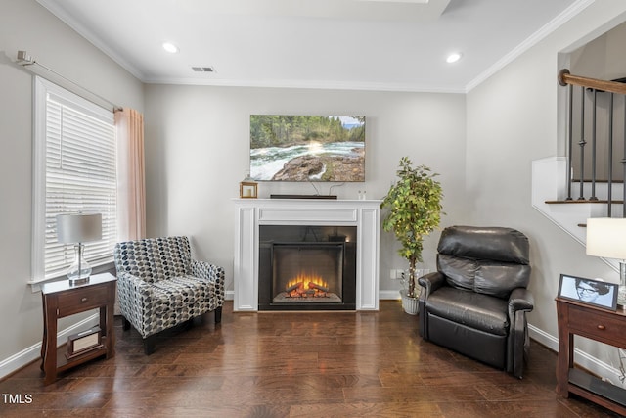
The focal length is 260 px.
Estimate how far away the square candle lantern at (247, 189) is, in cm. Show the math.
Edge pixels: (239, 189), (258, 189)
Actual span ≈ 23.3 cm
Span in pixels = 258 − 239 = 19 px
Depth = focal length × actual span / span in pixels = 260 × 23.3 / 19 = 318.8 cm
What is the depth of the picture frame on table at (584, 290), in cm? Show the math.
Edge pixels: (558, 284), (617, 298)
Actual span ≈ 38.5 cm
Span in pixels = √((617 − 558)² + (298 − 284)²) = 61 px
Depth = focal length × actual span / span in pixels = 260 × 38.5 / 61 = 164.1 cm
